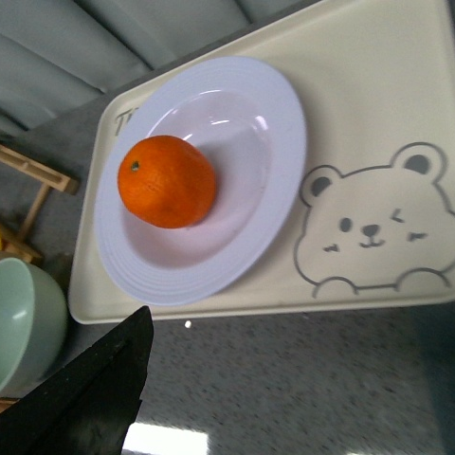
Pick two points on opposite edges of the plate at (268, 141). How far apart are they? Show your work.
Actual span ≈ 22.4 cm
Edge pixels: (140, 301), (260, 61)
Span in the image = √((260 − 140)² + (301 − 61)²) = 268 px
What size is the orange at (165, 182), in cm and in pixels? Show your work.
Actual span ≈ 7.8 cm
Edge pixels: (118, 182), (216, 182)
Span in the image = 216 − 118 = 98 px
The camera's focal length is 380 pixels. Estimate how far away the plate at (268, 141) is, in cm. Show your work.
Distance from the camera = focal length × actual span ÷ span in the image = 380 × 22.4 ÷ 268 = 31.8 cm
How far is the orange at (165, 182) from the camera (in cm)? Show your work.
Distance from the camera = focal length × actual span ÷ span in the image = 380 × 7.8 ÷ 98 = 30.2 cm
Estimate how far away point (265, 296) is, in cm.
28.5
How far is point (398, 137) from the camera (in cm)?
26.7
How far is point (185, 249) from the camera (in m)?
0.34
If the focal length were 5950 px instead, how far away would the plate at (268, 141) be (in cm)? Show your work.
Distance from the camera = focal length × actual span ÷ span in the image = 5950 × 22.4 ÷ 268 = 497.3 cm
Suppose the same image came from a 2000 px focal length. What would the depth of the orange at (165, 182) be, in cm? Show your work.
Distance from the camera = focal length × actual span ÷ span in the image = 2000 × 7.8 ÷ 98 = 159.2 cm
